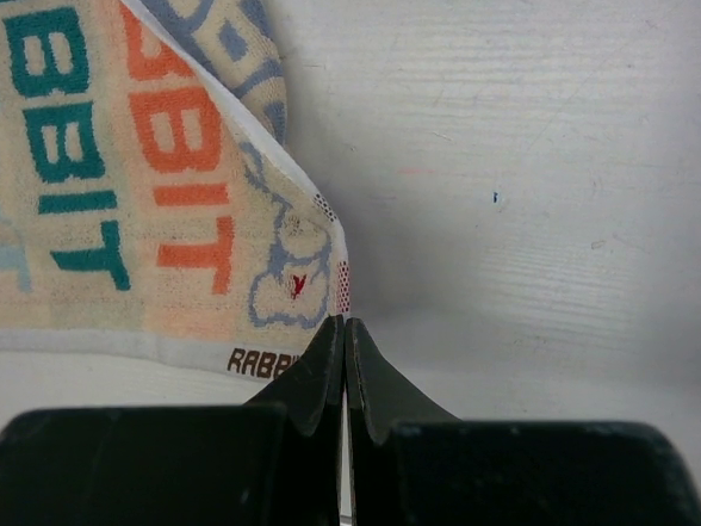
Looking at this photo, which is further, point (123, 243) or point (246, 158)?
point (123, 243)

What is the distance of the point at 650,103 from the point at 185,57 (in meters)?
0.176

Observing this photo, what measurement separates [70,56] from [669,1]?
0.237 meters

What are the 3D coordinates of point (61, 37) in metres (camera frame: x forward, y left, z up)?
(0.203, 0.126, 0.098)

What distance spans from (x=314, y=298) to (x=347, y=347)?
8.7cm

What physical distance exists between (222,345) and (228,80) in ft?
0.389

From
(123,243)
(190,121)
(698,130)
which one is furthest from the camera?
(123,243)

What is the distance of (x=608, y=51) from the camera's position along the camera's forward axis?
170 millimetres

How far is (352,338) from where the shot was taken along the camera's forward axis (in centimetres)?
12.1

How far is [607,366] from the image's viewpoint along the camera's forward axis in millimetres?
192

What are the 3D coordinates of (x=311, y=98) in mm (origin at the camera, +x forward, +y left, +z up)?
(195, 16, 68)

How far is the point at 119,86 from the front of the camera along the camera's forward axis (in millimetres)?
203

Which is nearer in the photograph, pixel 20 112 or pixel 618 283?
pixel 618 283

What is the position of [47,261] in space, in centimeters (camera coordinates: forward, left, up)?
(23.4, 15.3, 0.1)

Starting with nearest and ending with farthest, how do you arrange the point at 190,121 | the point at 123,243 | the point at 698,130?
the point at 698,130, the point at 190,121, the point at 123,243

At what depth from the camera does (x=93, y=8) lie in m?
0.197

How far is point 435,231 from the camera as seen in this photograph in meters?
0.196

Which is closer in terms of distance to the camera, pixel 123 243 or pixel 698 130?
pixel 698 130

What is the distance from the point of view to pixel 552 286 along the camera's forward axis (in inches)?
7.49

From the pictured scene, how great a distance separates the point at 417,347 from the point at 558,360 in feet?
0.194

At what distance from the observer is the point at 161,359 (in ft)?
0.773

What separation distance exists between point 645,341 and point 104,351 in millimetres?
255

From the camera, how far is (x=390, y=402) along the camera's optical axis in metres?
0.080
